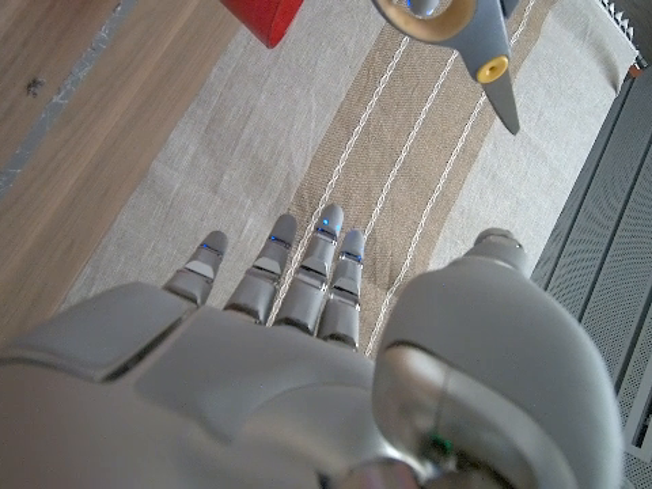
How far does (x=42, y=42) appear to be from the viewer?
0.227m

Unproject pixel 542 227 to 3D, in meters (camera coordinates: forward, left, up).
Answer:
(0.745, -0.545, 0.039)

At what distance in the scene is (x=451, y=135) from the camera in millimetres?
673

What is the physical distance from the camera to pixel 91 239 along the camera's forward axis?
464mm

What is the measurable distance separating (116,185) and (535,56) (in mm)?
921

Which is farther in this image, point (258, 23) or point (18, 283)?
point (18, 283)

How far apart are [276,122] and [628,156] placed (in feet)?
5.606

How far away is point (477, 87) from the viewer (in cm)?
69.0

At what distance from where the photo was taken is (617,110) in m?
1.555

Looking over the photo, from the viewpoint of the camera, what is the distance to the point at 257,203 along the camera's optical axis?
22.38 inches

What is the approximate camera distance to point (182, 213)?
1.757ft

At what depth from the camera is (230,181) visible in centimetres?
55.6

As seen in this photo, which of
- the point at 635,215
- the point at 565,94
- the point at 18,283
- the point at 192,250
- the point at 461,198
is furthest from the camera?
the point at 635,215

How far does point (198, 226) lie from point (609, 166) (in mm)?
1851

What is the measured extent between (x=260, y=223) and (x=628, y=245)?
149.3cm

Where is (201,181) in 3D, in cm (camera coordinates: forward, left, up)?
(54.4, 21.9, 10.3)

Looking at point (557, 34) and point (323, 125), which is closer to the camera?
point (323, 125)

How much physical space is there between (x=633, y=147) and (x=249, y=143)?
1791mm

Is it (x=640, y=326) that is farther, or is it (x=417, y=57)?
(x=640, y=326)

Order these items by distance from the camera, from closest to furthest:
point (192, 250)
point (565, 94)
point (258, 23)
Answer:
point (258, 23), point (192, 250), point (565, 94)

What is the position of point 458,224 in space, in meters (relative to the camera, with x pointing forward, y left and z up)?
(0.681, -0.303, 0.041)

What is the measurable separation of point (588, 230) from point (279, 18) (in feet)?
5.559

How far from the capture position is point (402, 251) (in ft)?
2.106
